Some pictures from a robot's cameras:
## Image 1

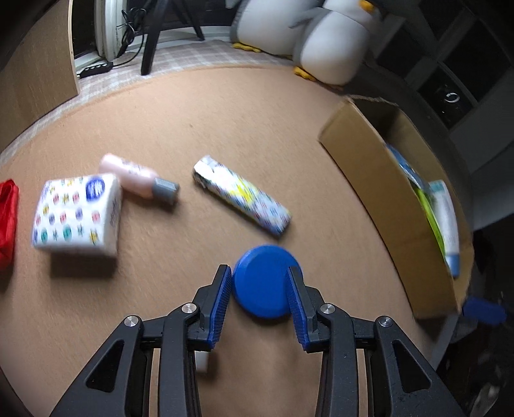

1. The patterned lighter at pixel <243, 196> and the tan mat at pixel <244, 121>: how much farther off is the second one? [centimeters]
That's about 4.8 cm.
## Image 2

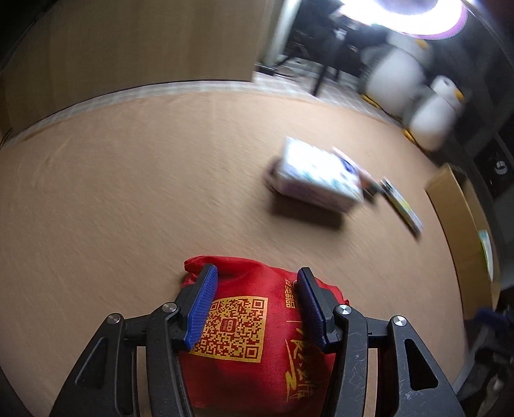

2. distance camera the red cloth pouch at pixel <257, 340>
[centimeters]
7.8 cm or so.
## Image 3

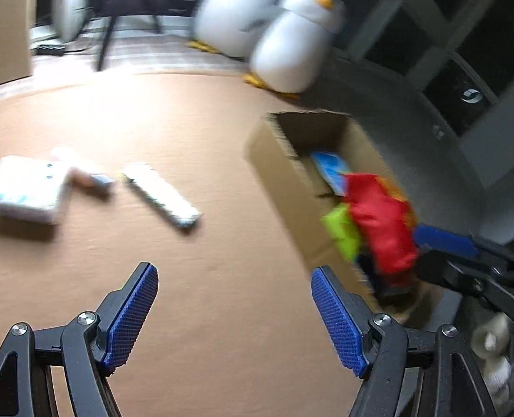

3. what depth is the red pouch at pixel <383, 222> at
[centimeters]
Close to 24.5 cm.
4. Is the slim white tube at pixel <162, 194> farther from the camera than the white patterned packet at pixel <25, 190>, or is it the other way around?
It would be the slim white tube.
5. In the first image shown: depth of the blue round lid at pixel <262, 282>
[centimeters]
I'd estimate 12.6 cm.
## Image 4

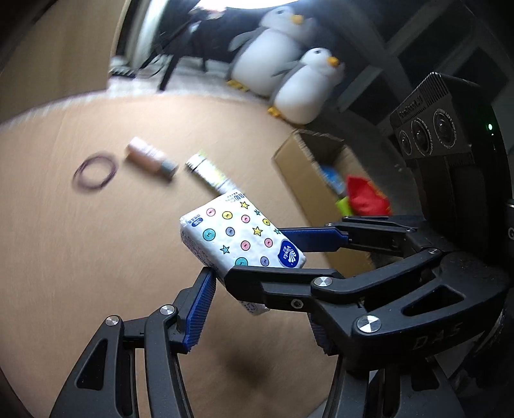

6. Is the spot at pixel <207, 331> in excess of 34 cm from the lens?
No
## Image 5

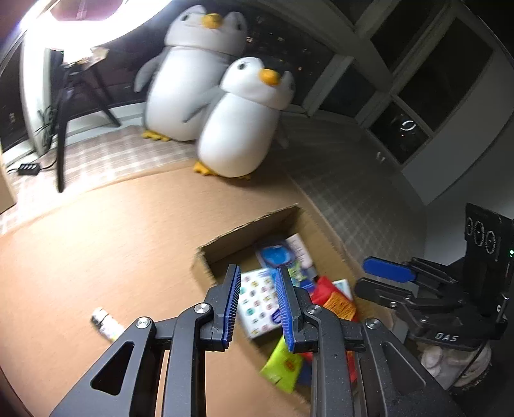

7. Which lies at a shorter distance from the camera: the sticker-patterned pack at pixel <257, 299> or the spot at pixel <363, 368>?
The spot at pixel <363, 368> is in front.
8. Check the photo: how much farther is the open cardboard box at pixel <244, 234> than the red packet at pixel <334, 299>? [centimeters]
About 5.4 cm.
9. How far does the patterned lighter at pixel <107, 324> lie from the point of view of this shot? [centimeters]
16.1 cm.
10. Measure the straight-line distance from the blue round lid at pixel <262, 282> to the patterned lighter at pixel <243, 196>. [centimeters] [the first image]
I'd say 6.7 cm.
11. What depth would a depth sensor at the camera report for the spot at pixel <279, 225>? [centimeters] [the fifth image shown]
It's roughly 32.5 cm from the lens.
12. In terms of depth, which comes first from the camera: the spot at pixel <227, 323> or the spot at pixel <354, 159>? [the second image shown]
It's the spot at pixel <227, 323>.
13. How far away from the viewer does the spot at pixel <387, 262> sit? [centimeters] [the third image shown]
Around 23.3 cm.
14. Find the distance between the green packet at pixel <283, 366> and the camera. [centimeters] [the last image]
I'd say 16.1 cm.
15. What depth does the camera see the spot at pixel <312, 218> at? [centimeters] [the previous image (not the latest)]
I'd estimate 30.8 cm.
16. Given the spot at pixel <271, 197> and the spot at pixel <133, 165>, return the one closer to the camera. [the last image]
It's the spot at pixel <133, 165>.
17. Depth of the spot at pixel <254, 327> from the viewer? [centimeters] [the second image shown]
Roughly 8.3 cm from the viewpoint.
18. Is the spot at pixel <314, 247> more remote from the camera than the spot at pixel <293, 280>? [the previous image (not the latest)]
Yes
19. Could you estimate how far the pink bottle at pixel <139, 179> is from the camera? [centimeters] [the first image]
Depth: 13.0 cm.
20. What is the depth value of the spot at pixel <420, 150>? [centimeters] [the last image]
I'd say 101.9 cm.
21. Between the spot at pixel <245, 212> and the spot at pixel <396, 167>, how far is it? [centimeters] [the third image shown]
It comes to 42.5 cm.
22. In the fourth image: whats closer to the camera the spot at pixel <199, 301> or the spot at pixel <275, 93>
The spot at pixel <199, 301> is closer to the camera.
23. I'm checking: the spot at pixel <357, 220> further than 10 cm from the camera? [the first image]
Yes
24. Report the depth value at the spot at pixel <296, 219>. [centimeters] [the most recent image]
Estimated at 31.4 cm.
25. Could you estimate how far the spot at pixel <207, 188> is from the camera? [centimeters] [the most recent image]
The spot at pixel <207, 188> sits about 33.7 cm away.
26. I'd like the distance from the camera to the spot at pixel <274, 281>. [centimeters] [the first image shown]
Somewhere near 12.8 cm.
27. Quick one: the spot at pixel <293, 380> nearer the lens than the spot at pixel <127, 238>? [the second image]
Yes
